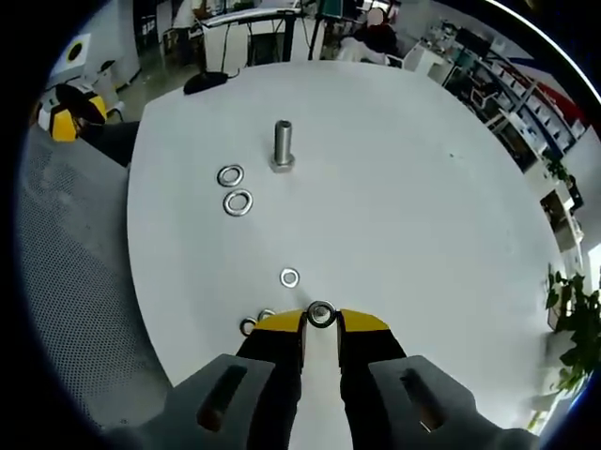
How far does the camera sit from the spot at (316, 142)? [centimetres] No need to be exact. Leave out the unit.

29

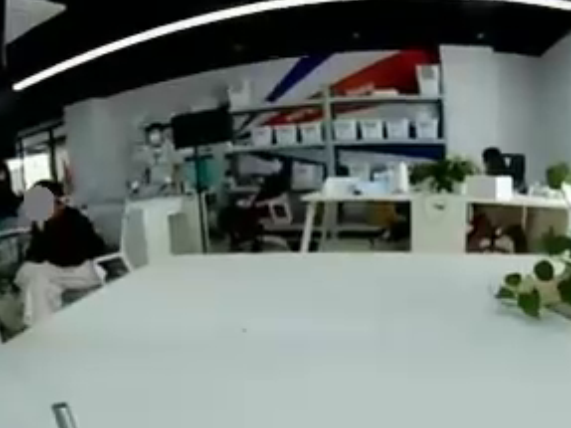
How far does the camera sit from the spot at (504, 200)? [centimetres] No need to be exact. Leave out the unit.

306

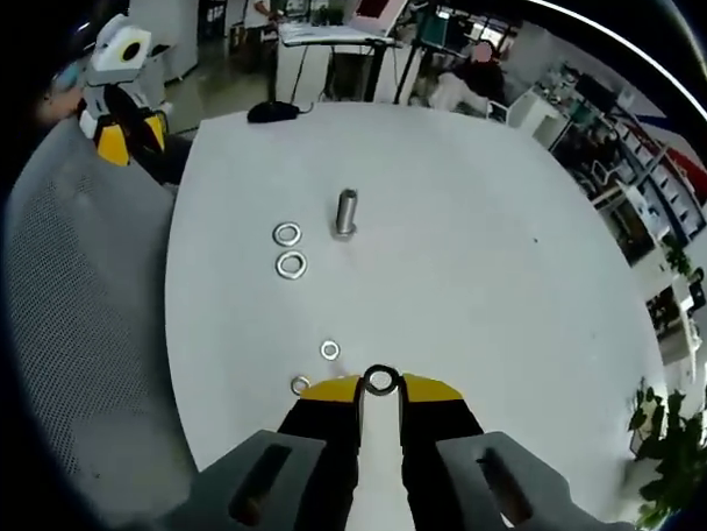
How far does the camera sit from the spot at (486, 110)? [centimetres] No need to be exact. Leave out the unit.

177

